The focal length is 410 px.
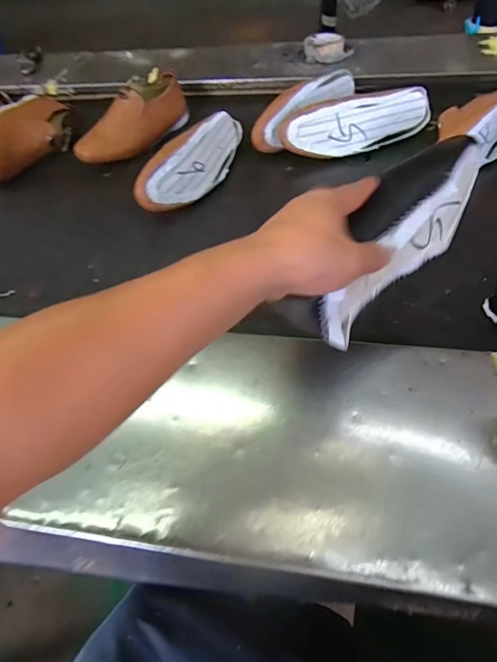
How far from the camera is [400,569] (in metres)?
0.312

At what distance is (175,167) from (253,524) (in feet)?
1.747

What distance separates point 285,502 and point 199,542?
0.255ft

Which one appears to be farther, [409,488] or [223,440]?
[223,440]

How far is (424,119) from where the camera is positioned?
73.8 centimetres

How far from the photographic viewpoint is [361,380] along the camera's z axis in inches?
16.12

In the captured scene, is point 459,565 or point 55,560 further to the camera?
point 55,560

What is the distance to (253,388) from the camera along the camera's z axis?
41.6 centimetres

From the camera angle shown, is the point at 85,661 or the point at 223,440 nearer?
the point at 223,440

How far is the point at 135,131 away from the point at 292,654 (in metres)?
0.817

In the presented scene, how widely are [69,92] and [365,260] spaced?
3.323 ft

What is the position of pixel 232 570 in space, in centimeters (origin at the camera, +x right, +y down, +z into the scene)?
(-1.4, 20.7, 35.8)

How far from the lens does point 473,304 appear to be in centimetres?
50.7

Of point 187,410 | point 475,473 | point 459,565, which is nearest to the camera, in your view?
point 459,565

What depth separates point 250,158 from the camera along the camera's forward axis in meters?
0.756

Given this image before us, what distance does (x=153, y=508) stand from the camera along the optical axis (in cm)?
36.1

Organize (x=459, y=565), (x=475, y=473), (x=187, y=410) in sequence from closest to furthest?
1. (x=459, y=565)
2. (x=475, y=473)
3. (x=187, y=410)

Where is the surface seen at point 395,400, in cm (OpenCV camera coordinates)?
(14.1, 6.6, 39.5)

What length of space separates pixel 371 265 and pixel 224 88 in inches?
31.34

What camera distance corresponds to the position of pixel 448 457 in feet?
1.167

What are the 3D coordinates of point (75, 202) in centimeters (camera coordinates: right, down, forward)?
(-28.2, -20.9, 67.7)

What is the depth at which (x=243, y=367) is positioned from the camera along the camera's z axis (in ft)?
1.415

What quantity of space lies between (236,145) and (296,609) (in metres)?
0.714
